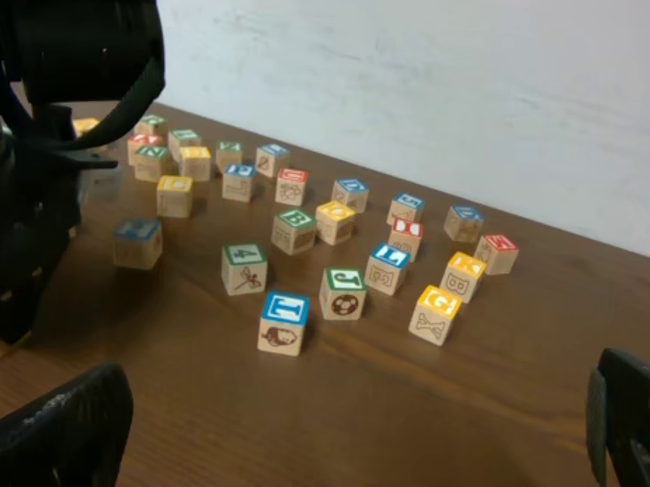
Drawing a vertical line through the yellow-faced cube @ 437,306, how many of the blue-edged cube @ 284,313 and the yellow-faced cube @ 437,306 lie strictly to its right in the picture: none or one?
none
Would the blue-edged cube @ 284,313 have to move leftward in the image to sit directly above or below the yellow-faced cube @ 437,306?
no
